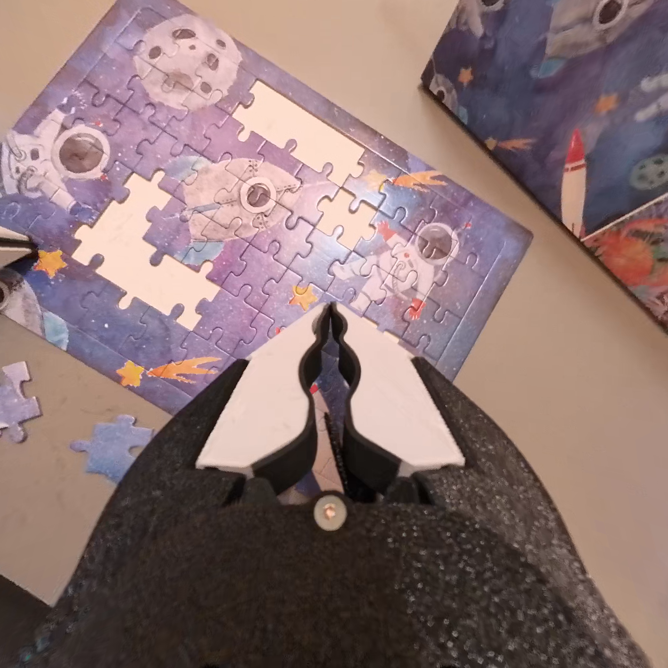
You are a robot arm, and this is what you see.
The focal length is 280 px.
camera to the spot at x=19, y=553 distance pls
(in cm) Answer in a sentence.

The spot at x=19, y=553 is at a depth of 15.0 cm.

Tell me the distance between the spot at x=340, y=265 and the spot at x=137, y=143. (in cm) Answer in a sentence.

The estimated distance from the spot at x=137, y=143 to the spot at x=340, y=265 is 14.3 cm.

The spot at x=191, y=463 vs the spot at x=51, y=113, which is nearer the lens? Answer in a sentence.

The spot at x=191, y=463 and the spot at x=51, y=113 differ in depth, and the closer of them is the spot at x=191, y=463.

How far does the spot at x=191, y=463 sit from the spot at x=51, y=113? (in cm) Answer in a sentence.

The actual distance between the spot at x=51, y=113 and the spot at x=191, y=463 is close to 23.4 cm.

